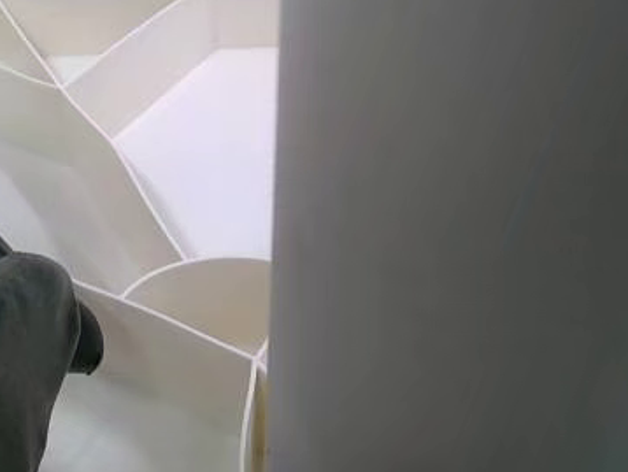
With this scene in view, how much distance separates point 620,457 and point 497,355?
0.049 ft

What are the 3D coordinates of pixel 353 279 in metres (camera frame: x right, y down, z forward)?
(0.003, 0.004, 0.068)

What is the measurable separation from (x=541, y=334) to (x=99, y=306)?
0.378ft

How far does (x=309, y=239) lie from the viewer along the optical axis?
0.230 ft

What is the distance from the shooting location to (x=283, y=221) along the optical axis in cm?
7.5

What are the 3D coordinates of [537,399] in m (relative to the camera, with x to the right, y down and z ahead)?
(0.019, 0.014, 0.066)

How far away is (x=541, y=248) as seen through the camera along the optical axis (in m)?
0.060

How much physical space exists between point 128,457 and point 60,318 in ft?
0.267

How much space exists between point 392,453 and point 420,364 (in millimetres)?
13

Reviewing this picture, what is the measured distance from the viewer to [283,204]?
2.91 inches

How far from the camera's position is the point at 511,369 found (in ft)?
0.215

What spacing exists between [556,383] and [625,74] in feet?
0.089

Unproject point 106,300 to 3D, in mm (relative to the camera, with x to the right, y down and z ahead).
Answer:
(-46, 14, 155)

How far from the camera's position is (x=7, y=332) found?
7.5 centimetres

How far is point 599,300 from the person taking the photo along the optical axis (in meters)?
0.061

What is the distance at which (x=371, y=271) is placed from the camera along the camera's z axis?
0.066m

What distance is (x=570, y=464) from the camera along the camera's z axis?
6.9cm

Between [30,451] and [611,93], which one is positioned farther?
[30,451]

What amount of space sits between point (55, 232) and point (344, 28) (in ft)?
0.579
